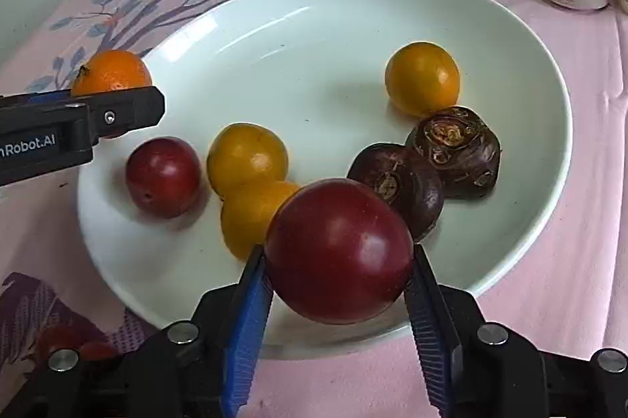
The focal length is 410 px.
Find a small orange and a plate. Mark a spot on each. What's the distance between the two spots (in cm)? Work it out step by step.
Small orange: pixel (420, 71), depth ≈ 18.9 cm
Plate: pixel (294, 57), depth ≈ 26.8 cm
Offset in the image plane ≈ 7.3 cm
Depth offset = 26.8 − 18.9 = 7.9 cm
Straight-line distance = √(offset in the image plane² + depth offset²) = √(7.3² + 7.9²) = 10.8 cm
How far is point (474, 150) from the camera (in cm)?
16.6
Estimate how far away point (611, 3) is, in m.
0.263
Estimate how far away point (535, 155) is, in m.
0.165
